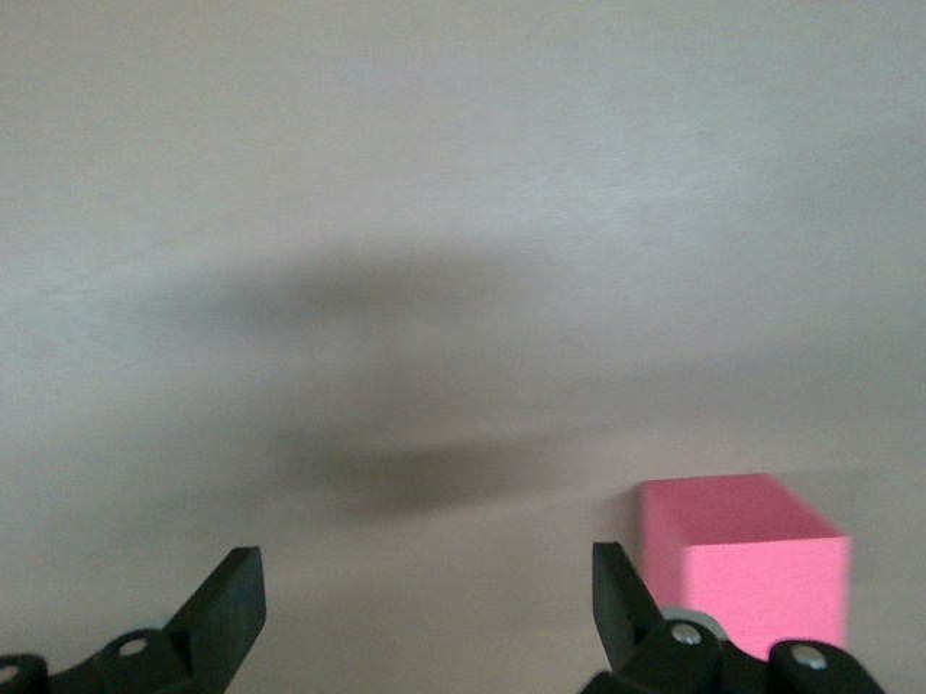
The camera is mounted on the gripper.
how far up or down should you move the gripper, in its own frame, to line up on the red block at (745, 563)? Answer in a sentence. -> Move the gripper 1.0 inches down.
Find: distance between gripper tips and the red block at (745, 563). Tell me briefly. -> 5.0 inches, roughly.
